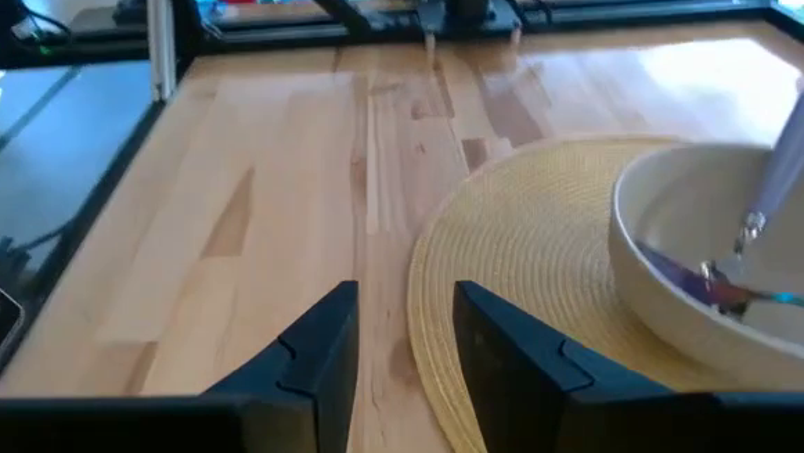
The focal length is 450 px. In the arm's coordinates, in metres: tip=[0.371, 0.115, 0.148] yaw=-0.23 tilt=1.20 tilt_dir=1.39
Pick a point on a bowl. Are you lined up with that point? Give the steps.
Bowl: pixel (674, 227)
Where the gripper would land, going straight down: below the image
Error right in the image ≈ 0.169 m
Error up in the image ≈ 0.139 m
Image right, in the arm's axes = (cos(yaw), sin(yaw)) = (cos(-0.23), sin(-0.23)) = (0.974, -0.228)
Image up, in the arm's axes = (-sin(yaw), cos(yaw)) = (0.228, 0.974)
Move = error right · image right + error up · image up = 0.169 · (0.974, -0.228) + 0.139 · (0.228, 0.974) = (0.196, 0.097) m
Target = tip + move = (0.371, 0.115) + (0.196, 0.097) = (0.567, 0.212) m
Length of the move = √(0.196² + 0.097²) = 0.219 m
Lined up (within 0.02 m)? 0.219 ≥ 0.02, so no
